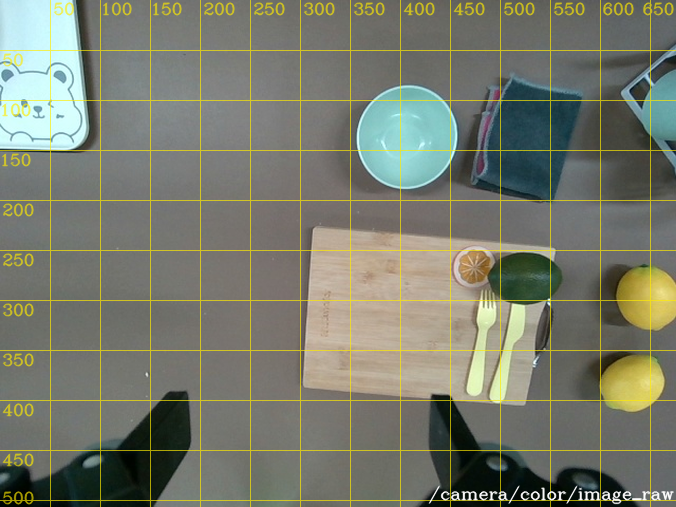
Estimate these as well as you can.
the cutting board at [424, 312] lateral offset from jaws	Right 130 mm.
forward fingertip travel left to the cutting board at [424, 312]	397 mm.
